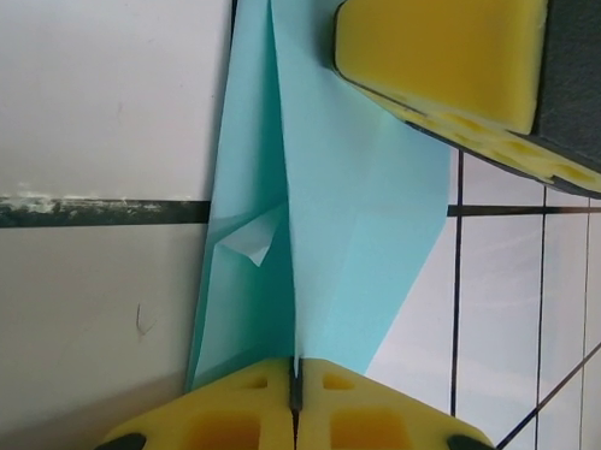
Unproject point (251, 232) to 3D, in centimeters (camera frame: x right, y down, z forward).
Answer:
(-1.0, 0.1, 9.2)

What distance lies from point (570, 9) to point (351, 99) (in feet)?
0.17

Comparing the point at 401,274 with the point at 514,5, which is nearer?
the point at 514,5

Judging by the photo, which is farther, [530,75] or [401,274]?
[401,274]

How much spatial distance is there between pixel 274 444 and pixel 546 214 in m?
0.22

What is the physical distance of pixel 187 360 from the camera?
8.4cm

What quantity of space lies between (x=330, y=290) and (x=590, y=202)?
27.7cm

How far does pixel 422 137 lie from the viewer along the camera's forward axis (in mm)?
141

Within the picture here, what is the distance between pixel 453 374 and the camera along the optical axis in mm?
168

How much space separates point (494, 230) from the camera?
0.19 metres

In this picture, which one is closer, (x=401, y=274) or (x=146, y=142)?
(x=146, y=142)

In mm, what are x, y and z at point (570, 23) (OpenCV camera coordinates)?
(41, -31, 72)

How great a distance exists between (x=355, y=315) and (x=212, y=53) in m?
0.07

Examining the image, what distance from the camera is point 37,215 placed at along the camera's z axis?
64 mm

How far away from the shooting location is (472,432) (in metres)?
0.07

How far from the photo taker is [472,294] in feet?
0.58

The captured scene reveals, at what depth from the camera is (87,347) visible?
0.07 metres

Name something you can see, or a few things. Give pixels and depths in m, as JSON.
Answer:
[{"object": "plane", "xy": [354, 200], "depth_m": 0.118}]
